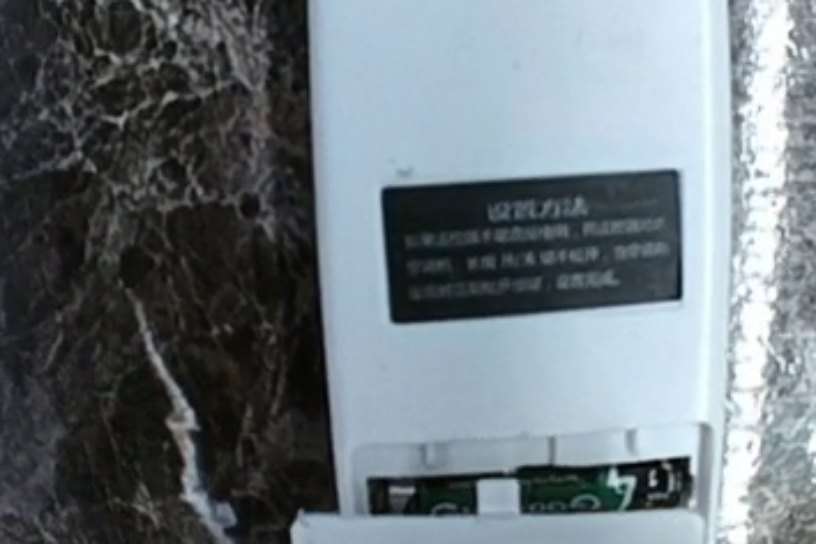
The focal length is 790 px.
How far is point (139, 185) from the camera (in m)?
0.11
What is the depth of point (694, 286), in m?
0.10
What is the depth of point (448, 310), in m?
0.10
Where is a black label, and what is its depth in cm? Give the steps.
Location: (552, 245)
Edge pixels: (388, 256), (680, 238)
Size in pixels = sqrt((680 - 388)**2 + (256 - 238)**2) = 293 px
Actual size ~ 3.6 cm
Distance = focal length * actual size / size in pixels = 790 * 3.6 / 293 = 9.7 cm
